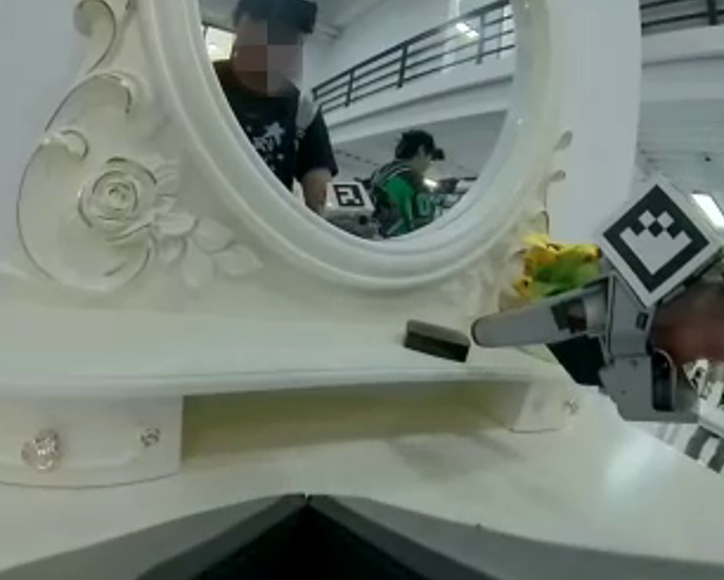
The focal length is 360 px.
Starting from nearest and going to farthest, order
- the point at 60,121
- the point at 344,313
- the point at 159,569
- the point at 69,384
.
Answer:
the point at 159,569 → the point at 69,384 → the point at 60,121 → the point at 344,313

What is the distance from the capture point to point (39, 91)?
0.673 ft

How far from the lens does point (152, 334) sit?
0.768 ft

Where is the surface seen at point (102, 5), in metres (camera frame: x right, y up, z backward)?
(-0.192, 0.232, -0.196)

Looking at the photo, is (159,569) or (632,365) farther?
(632,365)

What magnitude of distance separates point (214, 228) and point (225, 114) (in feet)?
0.320

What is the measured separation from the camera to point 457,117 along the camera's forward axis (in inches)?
142.06

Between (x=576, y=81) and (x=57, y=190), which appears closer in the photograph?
(x=57, y=190)

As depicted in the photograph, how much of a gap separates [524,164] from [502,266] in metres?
0.141

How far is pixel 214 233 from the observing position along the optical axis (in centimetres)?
29.5

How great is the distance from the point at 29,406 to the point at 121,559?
164 millimetres

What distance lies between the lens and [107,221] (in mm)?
230

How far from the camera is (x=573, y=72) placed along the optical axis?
488mm

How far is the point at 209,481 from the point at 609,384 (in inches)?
11.90

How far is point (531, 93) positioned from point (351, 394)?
482 mm

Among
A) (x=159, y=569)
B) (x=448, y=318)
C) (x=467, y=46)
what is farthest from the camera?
(x=467, y=46)

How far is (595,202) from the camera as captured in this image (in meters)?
0.589

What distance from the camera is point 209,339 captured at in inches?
9.99

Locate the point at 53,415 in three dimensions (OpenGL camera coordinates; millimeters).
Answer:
(-176, -72, -151)

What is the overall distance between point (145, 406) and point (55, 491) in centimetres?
8.8

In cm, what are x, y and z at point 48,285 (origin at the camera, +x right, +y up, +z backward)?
(-25.3, 0.8, -22.4)

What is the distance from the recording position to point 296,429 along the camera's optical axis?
316mm

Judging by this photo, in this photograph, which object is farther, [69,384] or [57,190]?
[57,190]
